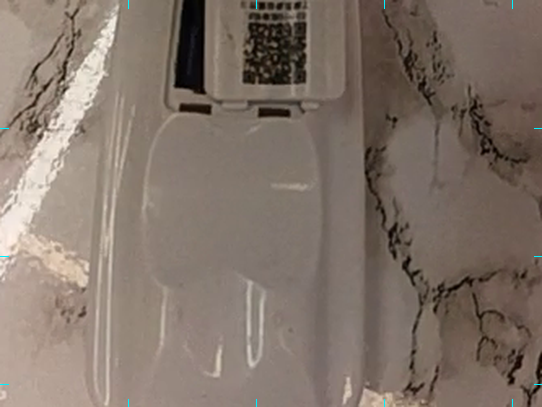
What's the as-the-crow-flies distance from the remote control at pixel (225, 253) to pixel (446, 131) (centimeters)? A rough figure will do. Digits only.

6

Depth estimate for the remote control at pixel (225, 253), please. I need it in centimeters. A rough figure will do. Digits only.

9

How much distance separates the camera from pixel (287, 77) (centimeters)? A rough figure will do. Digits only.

9

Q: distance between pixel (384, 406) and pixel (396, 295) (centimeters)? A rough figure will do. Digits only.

2

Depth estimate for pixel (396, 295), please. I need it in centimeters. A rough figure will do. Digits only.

11

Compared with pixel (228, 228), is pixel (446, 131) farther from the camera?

Yes.

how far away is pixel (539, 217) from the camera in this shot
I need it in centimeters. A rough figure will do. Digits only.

12

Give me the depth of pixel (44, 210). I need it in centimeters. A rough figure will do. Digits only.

11

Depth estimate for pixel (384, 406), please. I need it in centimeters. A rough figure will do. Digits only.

10

